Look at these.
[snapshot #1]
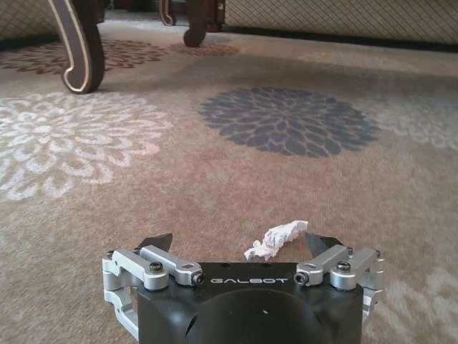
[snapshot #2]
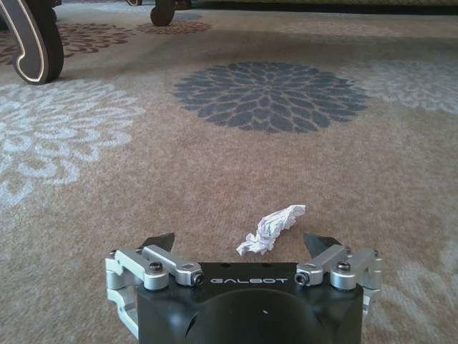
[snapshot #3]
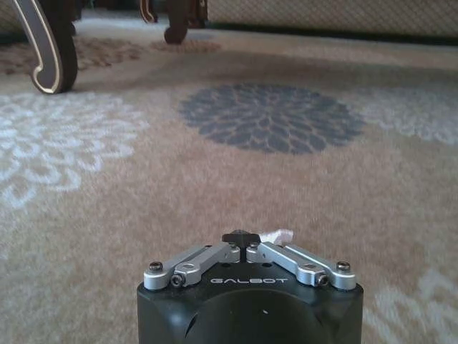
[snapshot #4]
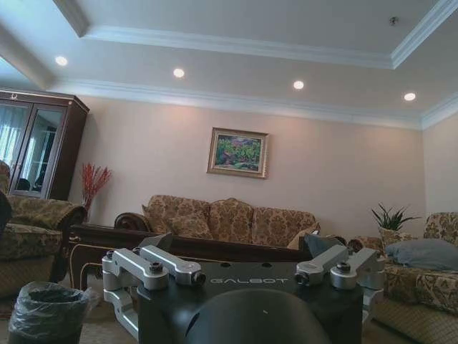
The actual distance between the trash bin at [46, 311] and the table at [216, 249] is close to 817 millimetres.
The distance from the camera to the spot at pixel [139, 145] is 3838 millimetres.
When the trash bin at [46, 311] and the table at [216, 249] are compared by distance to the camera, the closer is the trash bin.
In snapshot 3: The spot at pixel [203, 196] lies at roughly 344 millimetres from the camera.
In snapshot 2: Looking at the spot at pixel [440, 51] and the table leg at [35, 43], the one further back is the spot at pixel [440, 51].
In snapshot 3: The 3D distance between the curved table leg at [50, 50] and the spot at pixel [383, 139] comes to 671 millimetres.
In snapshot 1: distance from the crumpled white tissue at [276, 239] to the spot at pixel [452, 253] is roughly 193 millimetres
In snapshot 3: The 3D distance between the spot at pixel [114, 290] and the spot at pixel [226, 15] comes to 1579 millimetres.
